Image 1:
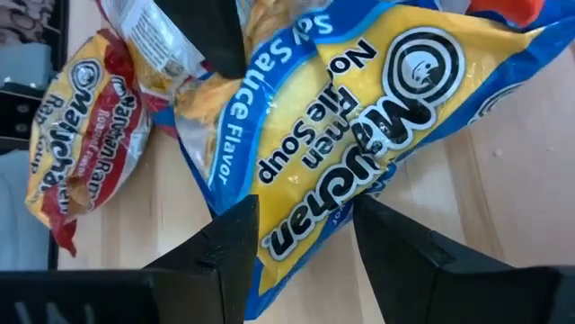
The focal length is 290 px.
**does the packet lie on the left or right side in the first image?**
Left

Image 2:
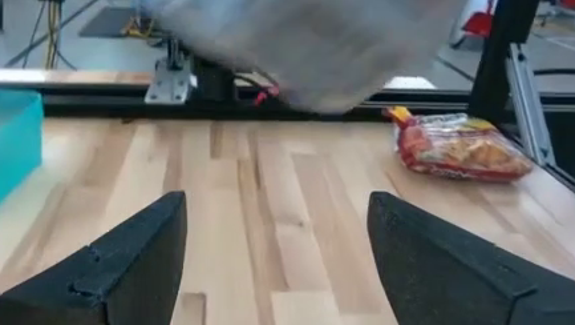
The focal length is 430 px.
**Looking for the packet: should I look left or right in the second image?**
Right

